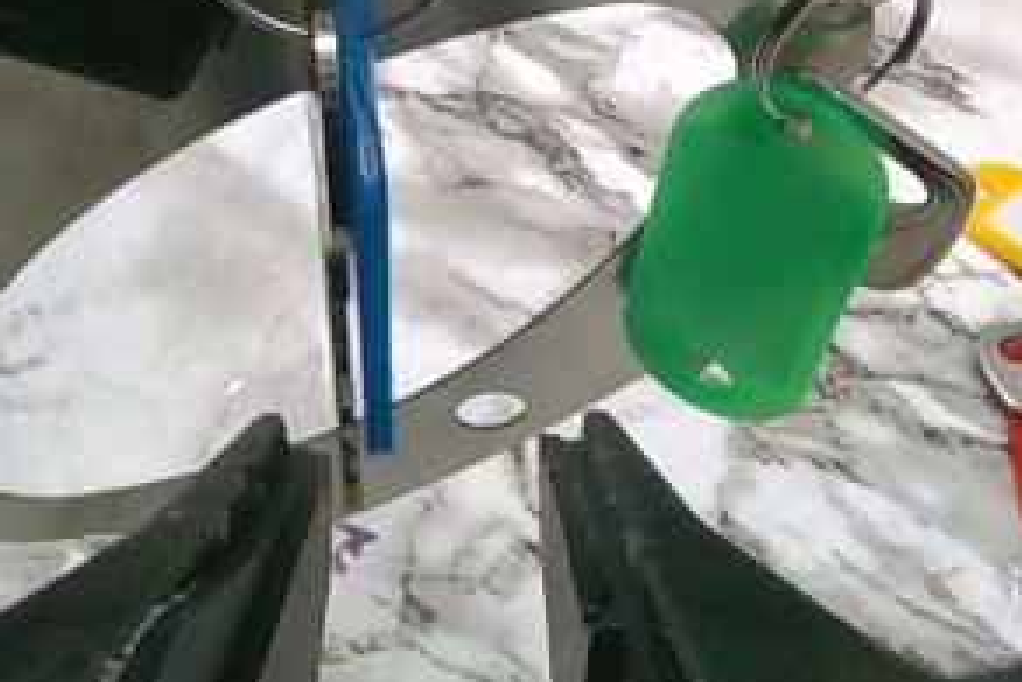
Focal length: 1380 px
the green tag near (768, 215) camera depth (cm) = 12
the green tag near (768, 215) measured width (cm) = 2
